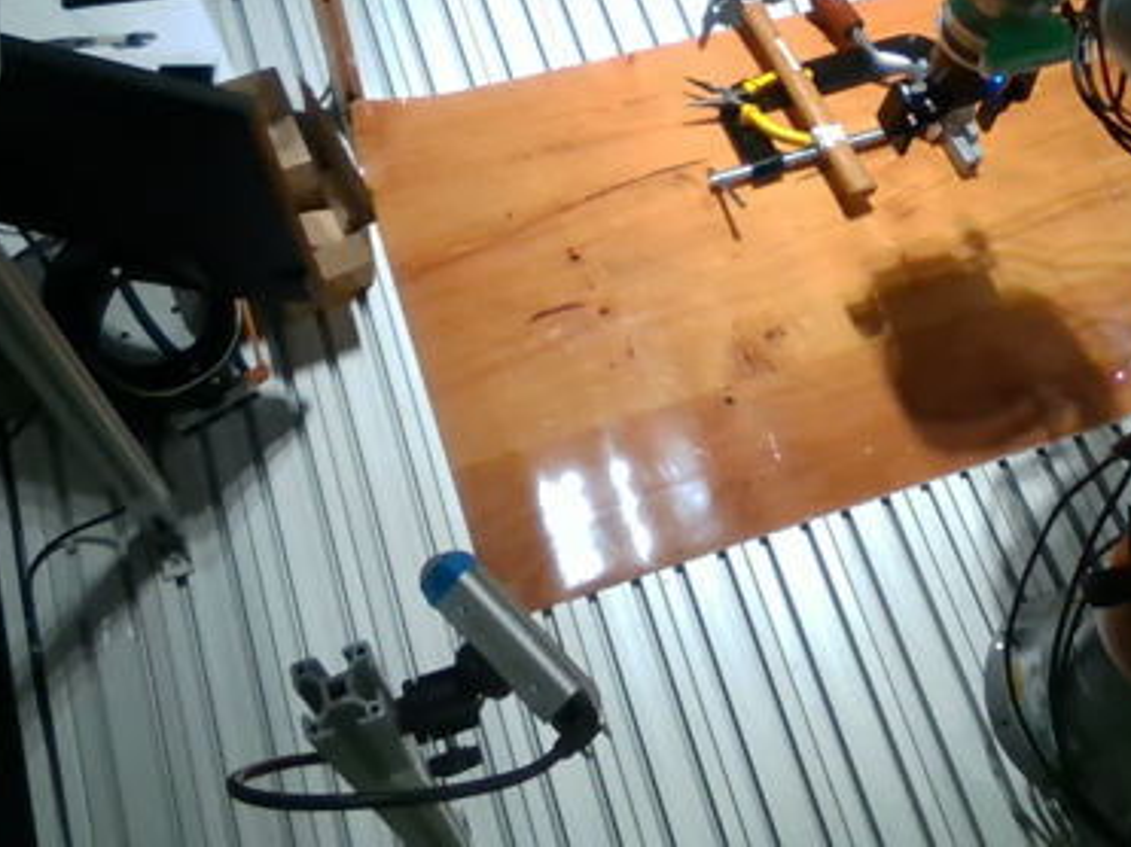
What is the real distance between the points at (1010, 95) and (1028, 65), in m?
0.049
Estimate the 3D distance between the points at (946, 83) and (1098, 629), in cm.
49.3
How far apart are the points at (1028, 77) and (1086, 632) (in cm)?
52.0
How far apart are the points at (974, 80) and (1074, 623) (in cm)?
46.7
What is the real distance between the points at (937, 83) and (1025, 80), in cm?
9.8
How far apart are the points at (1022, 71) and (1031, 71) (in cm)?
1.2
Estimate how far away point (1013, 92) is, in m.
1.308
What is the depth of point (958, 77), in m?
1.209
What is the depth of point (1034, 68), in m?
1.262
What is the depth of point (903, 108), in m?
1.244
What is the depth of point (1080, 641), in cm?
101.5
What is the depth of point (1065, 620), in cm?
119.9
